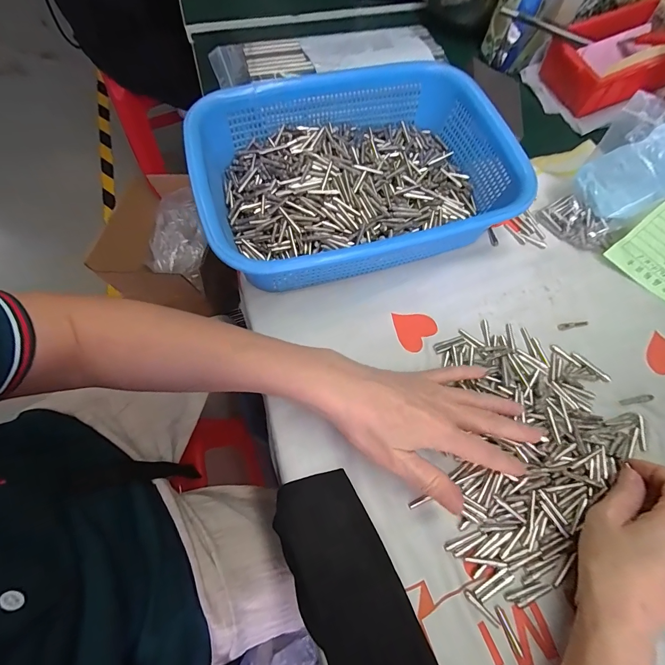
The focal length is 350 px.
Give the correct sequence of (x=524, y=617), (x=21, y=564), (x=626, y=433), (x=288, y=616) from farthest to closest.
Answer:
1. (x=288, y=616)
2. (x=626, y=433)
3. (x=524, y=617)
4. (x=21, y=564)

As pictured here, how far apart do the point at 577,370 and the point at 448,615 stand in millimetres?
225

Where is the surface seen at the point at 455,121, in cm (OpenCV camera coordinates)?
(13.3, -22.7, 37.8)

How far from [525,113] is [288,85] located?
0.34 metres

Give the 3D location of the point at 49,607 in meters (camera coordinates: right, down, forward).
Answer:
(-0.149, 0.145, 0.184)

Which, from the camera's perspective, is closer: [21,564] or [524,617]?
[21,564]

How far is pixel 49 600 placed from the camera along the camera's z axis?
187mm

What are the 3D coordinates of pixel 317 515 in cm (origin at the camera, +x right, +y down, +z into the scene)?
(-1.1, 13.9, 26.6)

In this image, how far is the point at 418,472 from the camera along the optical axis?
0.23m

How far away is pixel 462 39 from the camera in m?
0.50

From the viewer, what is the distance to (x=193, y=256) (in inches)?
31.31

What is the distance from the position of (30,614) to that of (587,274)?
485 mm

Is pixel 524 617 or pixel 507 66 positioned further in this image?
pixel 507 66

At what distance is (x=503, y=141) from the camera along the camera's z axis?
0.33 m

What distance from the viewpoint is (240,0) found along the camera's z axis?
64.8 centimetres

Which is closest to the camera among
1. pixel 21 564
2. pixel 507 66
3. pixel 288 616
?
pixel 21 564

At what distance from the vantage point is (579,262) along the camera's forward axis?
35.8 cm

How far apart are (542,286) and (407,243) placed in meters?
0.17

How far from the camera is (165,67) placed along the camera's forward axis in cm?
92.0

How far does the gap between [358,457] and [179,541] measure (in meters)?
0.25

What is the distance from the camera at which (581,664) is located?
0.665 ft

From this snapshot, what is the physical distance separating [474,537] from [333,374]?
0.16 metres

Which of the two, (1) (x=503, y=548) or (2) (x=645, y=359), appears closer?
(1) (x=503, y=548)
